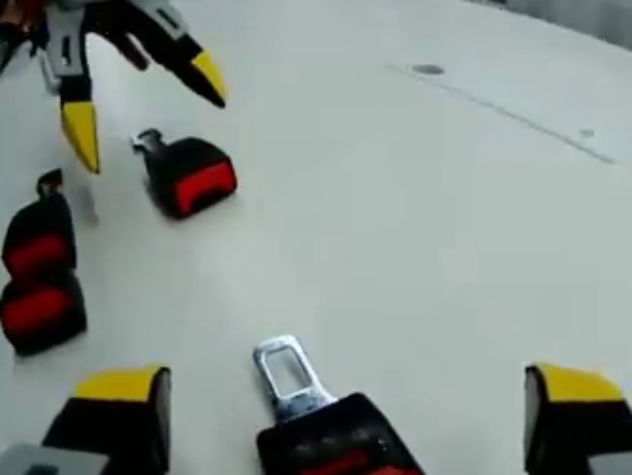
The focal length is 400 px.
Prompt: Quick sanity check: pixel column 468, row 379 more than 10 inches out from the camera?
Response: no

Prompt: What distance is pixel column 150, row 31 from the camera at? [inches] Just the number.
Response: 10.3

Prompt: Which of pixel column 87, row 95 and pixel column 201, row 36 is the camera farther from?
Response: pixel column 201, row 36

Prompt: what is distance of pixel column 409, row 131 to the camera
[inches] Just the number.
Response: 12.9

